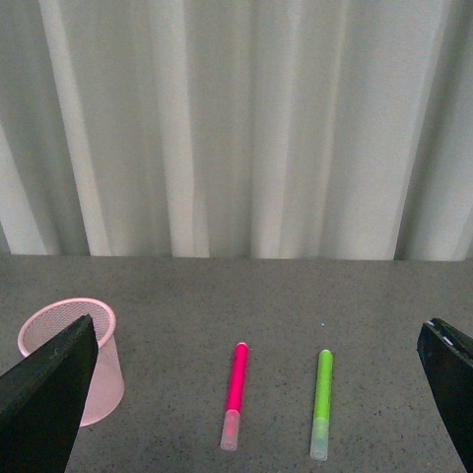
- What's the approach distance from the fingertips to the green marker at <324, 367>?
- about 23.3 cm
- Could you tell me how far to the left or right the green marker at <324, 367> is from the fingers?
- right: 10.9 cm
- Please report the distance between the lens and the pink pen at <239, 367>.
- about 43.5 cm
